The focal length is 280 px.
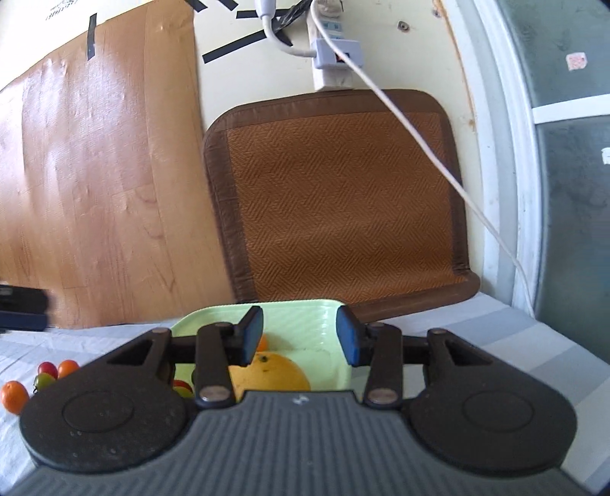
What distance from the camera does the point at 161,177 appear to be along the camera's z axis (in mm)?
383

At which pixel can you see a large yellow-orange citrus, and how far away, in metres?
(273,376), 0.162 metres

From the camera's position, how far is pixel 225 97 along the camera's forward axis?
0.369 meters

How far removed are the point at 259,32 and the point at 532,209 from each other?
48.8cm

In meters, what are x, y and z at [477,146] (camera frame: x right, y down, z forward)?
(0.310, -0.167, 0.397)

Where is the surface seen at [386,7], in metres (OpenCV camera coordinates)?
(0.153, -0.408, 0.346)

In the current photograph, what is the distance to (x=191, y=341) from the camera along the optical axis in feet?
0.283

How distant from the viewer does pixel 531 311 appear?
0.253 metres

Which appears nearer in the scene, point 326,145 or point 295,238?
point 326,145

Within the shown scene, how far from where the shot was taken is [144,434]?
0.127 ft

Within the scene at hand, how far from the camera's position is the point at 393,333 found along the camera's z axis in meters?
0.088

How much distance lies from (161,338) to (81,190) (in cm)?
46.5

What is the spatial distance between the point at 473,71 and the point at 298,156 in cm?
34.6

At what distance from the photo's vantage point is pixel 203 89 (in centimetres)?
36.6

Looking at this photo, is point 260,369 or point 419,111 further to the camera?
point 419,111

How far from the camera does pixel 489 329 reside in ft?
0.811

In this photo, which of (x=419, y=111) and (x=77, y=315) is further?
(x=77, y=315)

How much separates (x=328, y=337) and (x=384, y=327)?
0.601ft
